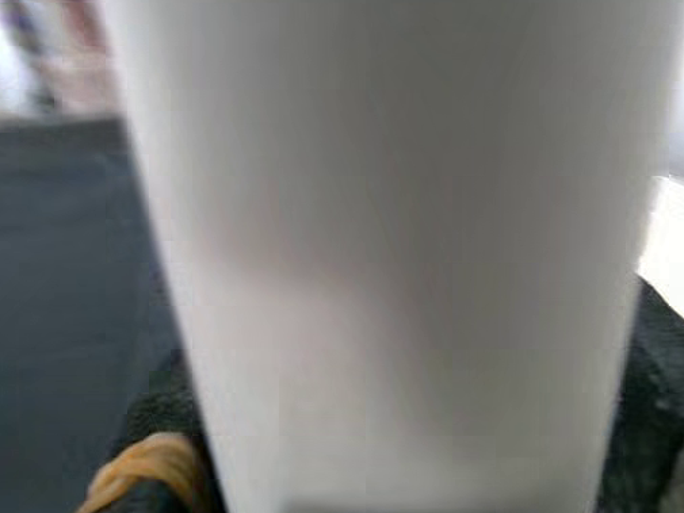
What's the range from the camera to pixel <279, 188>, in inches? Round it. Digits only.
2
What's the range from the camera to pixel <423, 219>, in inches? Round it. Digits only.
2
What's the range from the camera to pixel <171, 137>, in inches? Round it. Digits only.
2
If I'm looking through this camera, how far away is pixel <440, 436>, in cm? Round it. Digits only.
6
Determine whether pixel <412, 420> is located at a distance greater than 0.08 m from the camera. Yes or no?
no
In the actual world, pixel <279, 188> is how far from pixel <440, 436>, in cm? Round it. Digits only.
3
